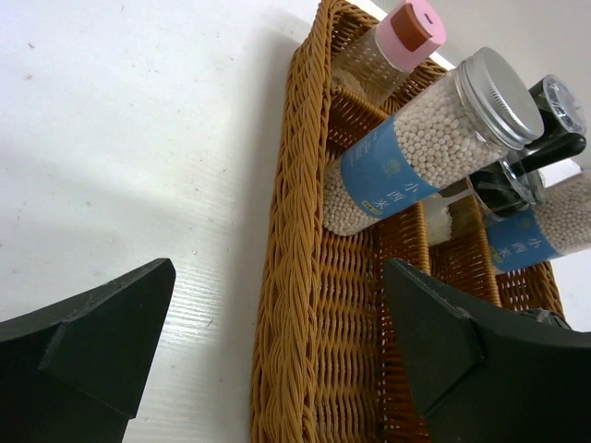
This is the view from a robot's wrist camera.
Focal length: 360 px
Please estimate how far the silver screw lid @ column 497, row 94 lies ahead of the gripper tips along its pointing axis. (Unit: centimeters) Roughly 7.9 cm.
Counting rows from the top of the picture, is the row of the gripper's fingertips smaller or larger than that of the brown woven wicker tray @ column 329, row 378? Smaller.
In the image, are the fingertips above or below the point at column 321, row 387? Above.
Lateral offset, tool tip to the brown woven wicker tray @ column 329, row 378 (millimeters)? Right by 32 mm.
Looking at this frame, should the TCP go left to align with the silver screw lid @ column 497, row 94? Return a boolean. False
